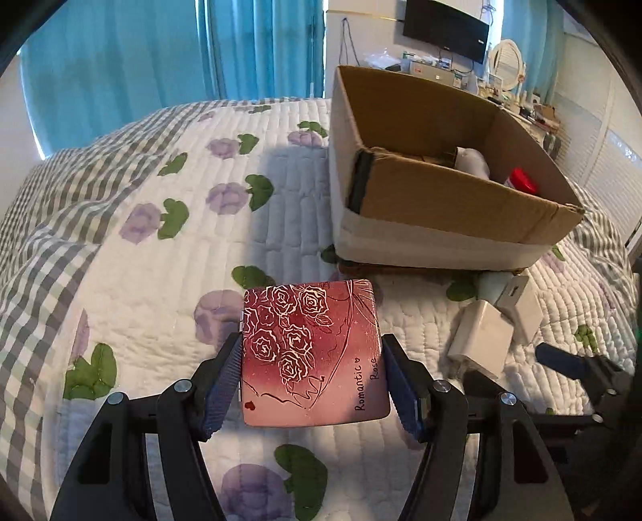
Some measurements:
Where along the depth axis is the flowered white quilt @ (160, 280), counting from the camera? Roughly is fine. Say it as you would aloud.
fifteen centimetres
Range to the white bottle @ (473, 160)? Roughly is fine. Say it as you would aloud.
twenty-three centimetres
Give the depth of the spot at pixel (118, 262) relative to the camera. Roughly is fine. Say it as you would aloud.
fourteen centimetres
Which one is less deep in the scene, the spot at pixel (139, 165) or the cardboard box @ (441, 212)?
the cardboard box @ (441, 212)
